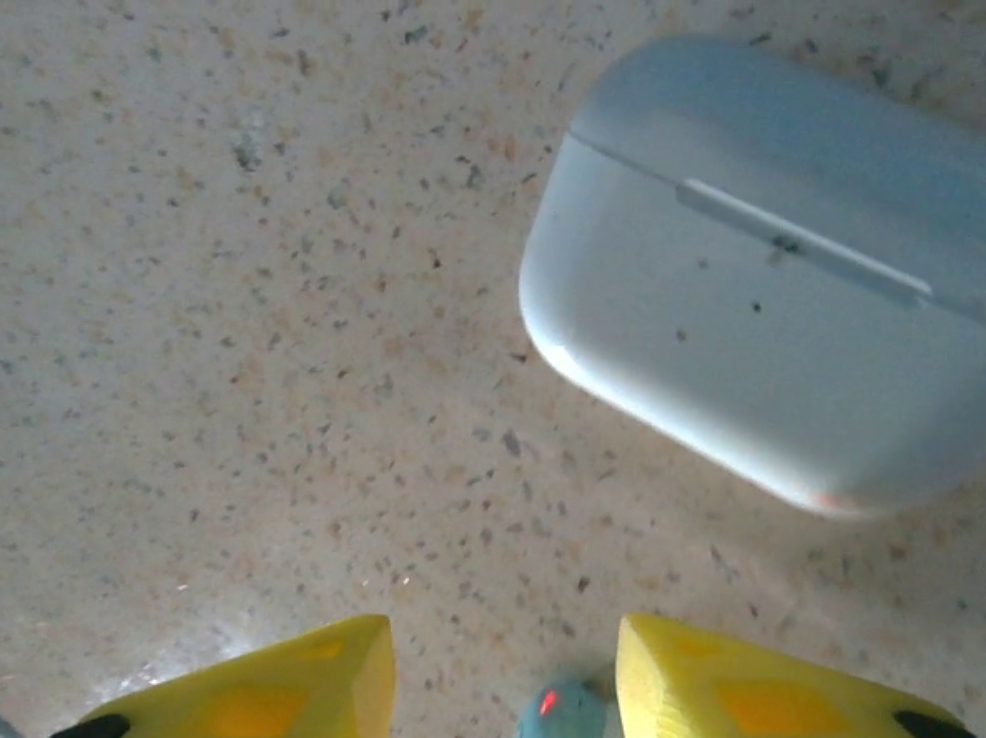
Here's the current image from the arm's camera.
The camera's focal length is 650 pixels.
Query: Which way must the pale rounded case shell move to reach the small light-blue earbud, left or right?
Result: left
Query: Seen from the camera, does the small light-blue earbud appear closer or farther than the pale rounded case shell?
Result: farther
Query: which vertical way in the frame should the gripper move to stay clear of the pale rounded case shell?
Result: down
